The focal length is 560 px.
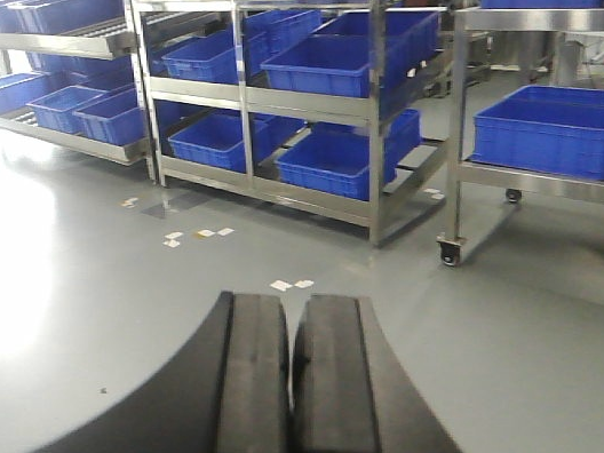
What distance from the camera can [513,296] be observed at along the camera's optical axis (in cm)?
176.5

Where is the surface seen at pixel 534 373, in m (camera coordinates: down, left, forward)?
(0.361, -0.571, 1.450)

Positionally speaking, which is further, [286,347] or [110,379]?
[110,379]

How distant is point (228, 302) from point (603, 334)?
171.6 centimetres

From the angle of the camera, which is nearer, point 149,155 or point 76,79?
point 149,155

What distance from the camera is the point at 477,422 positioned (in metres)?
1.304

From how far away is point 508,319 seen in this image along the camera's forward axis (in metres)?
1.658

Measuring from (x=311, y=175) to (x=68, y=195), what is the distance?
1.277 meters

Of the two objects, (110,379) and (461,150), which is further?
(461,150)

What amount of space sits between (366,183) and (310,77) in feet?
1.399

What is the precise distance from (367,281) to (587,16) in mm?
967

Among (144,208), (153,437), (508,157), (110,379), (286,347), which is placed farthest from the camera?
(144,208)

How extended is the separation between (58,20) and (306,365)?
3.159 metres

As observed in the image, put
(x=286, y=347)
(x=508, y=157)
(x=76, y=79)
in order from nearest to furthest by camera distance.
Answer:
(x=286, y=347)
(x=508, y=157)
(x=76, y=79)

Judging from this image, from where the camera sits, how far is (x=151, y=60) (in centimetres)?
252.1

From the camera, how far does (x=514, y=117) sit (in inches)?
80.44

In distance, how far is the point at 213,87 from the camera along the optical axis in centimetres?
229.2

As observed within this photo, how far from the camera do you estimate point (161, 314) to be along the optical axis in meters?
1.735

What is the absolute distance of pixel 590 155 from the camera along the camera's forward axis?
1.662 m

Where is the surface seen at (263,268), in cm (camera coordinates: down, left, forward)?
(14.5, 13.3, 197.8)

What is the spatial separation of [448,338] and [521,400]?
0.264 meters

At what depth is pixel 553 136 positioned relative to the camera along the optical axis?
1705 millimetres

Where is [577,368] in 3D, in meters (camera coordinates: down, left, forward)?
(0.351, -0.678, 1.460)
